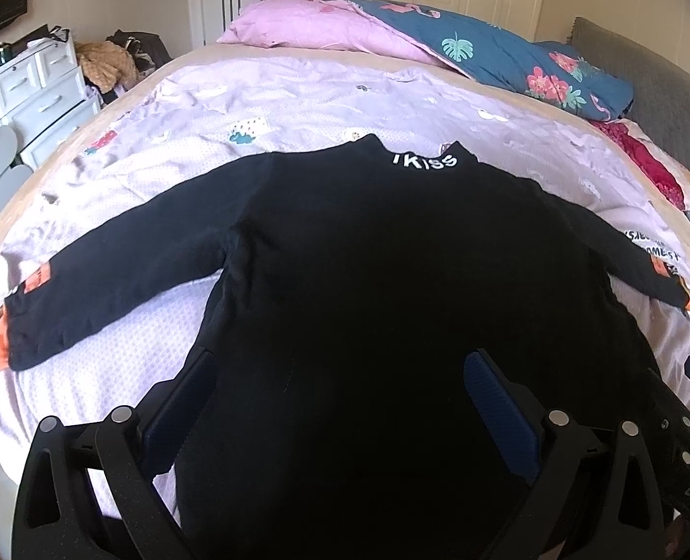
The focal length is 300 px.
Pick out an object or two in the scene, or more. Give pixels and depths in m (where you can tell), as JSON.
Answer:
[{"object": "bed", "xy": [290, 101], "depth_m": 0.443}, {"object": "white drawer chest", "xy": [41, 87]}]

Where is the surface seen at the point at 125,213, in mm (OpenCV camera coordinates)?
(-233, -69, 251)

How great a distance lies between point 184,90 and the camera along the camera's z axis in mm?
474

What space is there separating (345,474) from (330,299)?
0.120 meters

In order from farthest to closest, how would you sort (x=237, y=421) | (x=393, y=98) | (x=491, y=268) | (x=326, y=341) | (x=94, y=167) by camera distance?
(x=393, y=98) → (x=94, y=167) → (x=491, y=268) → (x=326, y=341) → (x=237, y=421)

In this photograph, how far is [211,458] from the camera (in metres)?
0.140

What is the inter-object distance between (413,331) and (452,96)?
587 mm

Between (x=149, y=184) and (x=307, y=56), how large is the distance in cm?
79.7

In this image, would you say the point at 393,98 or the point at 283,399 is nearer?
the point at 283,399

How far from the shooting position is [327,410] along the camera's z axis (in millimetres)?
166

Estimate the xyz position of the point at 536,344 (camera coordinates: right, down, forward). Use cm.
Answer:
(15.4, 5.3, 20.3)

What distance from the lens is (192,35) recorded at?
2.103 metres

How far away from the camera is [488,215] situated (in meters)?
0.292

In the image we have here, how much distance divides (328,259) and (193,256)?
10.8 centimetres

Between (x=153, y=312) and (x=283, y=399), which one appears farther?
(x=153, y=312)

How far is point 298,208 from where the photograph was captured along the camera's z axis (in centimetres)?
26.9

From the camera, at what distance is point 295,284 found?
0.717 ft

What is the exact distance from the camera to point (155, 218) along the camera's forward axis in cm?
24.7
